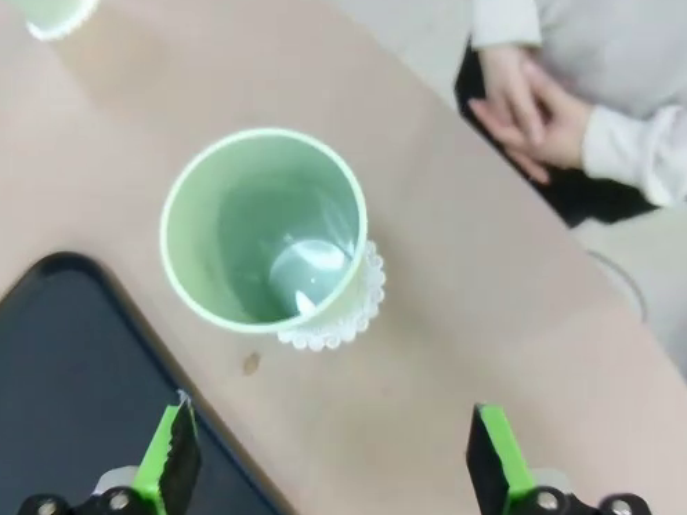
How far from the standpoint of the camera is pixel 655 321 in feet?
3.71

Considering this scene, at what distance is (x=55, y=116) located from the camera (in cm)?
40.6

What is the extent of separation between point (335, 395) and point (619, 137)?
31.1 centimetres

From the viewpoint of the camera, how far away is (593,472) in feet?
1.03

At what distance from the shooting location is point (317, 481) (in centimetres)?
32.8

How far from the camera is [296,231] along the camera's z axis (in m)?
0.34

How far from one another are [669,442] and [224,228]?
0.36 meters

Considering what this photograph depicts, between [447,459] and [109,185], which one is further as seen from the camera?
[109,185]

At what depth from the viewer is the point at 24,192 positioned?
393 mm

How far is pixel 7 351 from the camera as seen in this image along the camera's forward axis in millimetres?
359

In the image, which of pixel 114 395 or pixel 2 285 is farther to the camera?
pixel 2 285

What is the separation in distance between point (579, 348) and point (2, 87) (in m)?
0.59

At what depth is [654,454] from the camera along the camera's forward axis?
311 millimetres

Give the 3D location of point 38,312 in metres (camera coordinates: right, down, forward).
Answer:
(-0.254, 0.044, 0.364)

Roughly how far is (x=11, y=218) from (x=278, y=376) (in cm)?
28.8

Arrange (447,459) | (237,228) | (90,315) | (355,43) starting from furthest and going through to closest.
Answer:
(355,43)
(90,315)
(447,459)
(237,228)

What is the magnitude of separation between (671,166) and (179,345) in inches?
16.18

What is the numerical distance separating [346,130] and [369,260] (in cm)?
10.3

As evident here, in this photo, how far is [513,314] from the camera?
0.34m

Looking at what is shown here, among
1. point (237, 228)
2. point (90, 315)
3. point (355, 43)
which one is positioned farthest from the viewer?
point (355, 43)

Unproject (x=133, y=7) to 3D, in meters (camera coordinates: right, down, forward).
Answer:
(-0.204, -0.251, 0.425)

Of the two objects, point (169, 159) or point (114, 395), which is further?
point (169, 159)

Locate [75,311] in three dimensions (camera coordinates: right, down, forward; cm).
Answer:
(-21.5, 4.1, 36.2)
